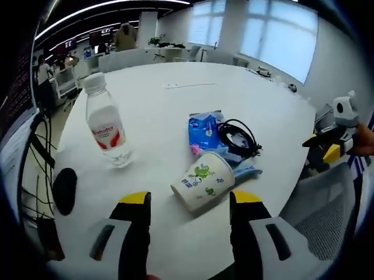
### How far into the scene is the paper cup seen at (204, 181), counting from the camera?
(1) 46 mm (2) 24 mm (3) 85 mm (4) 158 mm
4

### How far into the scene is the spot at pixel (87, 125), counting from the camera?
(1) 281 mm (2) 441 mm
1

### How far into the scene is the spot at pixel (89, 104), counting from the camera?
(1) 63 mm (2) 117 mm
2

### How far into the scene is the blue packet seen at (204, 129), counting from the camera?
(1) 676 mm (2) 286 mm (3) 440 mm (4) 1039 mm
2

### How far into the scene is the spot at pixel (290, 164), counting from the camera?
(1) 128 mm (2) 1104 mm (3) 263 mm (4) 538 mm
3

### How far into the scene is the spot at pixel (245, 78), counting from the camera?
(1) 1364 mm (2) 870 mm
2

